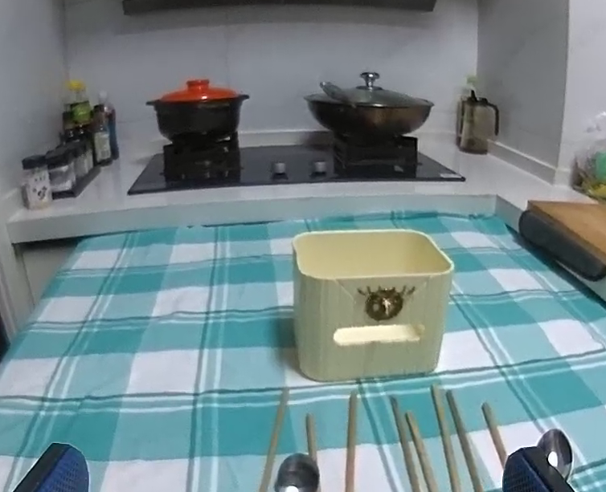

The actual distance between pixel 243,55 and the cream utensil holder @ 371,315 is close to 112.9 cm.
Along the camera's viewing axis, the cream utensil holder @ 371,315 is 49.2 cm out.
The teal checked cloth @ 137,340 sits 59.1 cm from the camera.
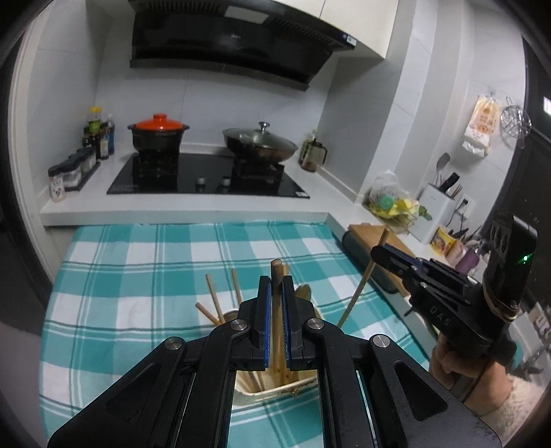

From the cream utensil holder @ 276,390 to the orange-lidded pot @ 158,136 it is 77.1 cm.
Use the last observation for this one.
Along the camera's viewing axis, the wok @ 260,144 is 72.0 cm out.
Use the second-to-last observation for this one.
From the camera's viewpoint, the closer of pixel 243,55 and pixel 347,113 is pixel 347,113.
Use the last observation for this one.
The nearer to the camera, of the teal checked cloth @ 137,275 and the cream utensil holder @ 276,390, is the cream utensil holder.
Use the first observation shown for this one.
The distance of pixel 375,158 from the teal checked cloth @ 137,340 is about 80.4 cm.
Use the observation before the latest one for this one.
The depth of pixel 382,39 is 142.5 cm.
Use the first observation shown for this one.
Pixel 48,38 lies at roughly 112.1 cm from the camera.
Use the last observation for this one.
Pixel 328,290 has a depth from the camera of 52.9 cm.
